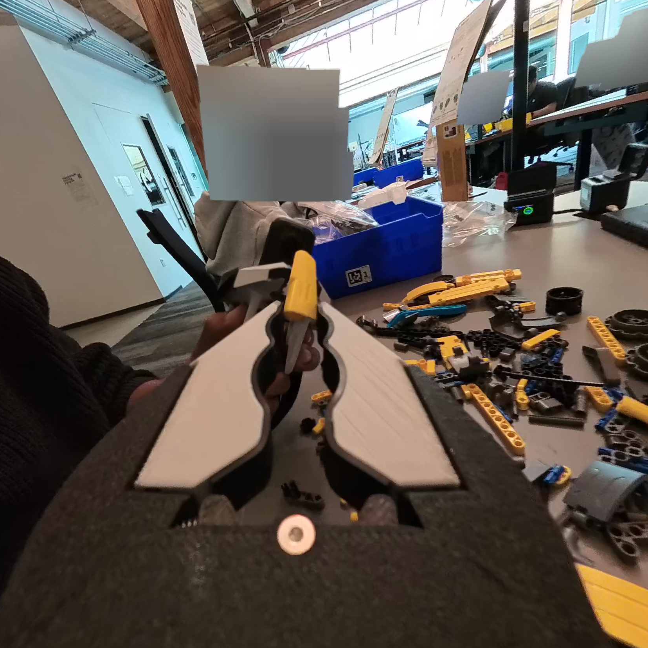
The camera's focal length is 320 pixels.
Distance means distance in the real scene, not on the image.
Q: Checking: how far is point (181, 429) from point (54, 186)? Use a full sentence.
A: The direct distance between point (181, 429) and point (54, 186) works out to 4.78 m.
Q: Checking: how far is point (555, 169) from point (189, 399)? Use a full sentence.
A: The direct distance between point (555, 169) and point (189, 399) works out to 0.76 m.
Q: Checking: how far is point (108, 49) from point (155, 150)? Use a full sentence.
A: The direct distance between point (108, 49) and point (155, 150) works out to 1.16 m.
Q: Taking point (189, 399) as the closer one, how much farther is point (54, 186)? Use a full sentence.
A: How much farther point (54, 186) is than point (189, 399) from the camera: 3.34 m.
Q: Give me the depth of point (108, 49). Use a full sentence.
A: Point (108, 49) sits 3.90 m from the camera.
Q: Between point (338, 1) and point (181, 429), which is further from where the shot was taken? Use a full sentence.
A: Looking at point (181, 429) and point (338, 1), the one further back is point (338, 1).
Q: Depth of point (155, 150) from the viewer? Use a full sentence.
A: Along the camera's viewing axis, point (155, 150) is 4.74 m out.
